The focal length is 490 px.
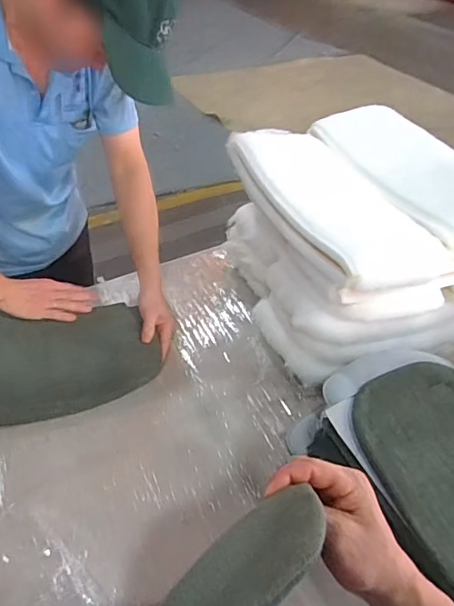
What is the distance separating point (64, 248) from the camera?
1153 millimetres

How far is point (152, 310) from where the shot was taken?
0.963 meters

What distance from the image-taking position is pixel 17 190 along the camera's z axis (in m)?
0.921

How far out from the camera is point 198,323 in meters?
1.055

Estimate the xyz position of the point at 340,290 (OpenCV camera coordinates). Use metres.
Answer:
(0.177, -0.018, 0.770)

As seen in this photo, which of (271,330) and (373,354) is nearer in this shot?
(373,354)

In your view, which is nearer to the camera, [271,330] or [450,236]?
[450,236]

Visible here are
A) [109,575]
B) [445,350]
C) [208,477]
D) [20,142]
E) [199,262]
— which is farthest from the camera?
[199,262]

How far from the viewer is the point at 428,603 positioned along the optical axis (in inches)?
15.46

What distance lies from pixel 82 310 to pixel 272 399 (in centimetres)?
41.9

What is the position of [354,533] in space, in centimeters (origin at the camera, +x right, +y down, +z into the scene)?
(10.4, 18.8, 39.7)

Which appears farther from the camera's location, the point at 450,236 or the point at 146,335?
the point at 146,335

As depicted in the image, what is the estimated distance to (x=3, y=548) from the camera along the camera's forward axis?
68.6 cm

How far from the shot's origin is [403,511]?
63.0 cm

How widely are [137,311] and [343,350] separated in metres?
0.416

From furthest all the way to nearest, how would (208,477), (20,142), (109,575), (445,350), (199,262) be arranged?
1. (199,262)
2. (445,350)
3. (20,142)
4. (208,477)
5. (109,575)

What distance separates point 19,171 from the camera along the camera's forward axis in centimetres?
90.2

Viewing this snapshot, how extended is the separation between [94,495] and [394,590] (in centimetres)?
51.0

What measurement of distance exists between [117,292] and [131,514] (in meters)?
0.529

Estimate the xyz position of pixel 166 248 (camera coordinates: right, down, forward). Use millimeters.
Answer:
(-296, -263, 2379)

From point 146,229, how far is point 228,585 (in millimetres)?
804

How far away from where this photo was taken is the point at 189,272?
1186mm

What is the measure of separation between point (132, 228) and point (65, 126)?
23.0 centimetres
